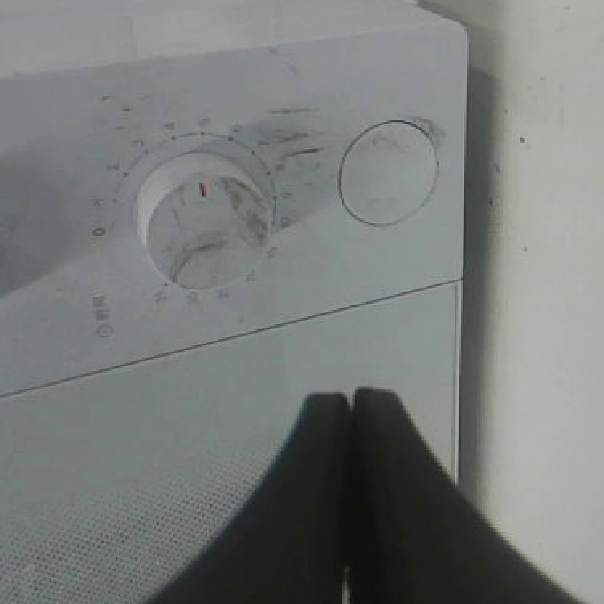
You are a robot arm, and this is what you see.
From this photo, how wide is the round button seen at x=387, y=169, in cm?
3.5cm
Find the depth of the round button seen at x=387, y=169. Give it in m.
0.257m
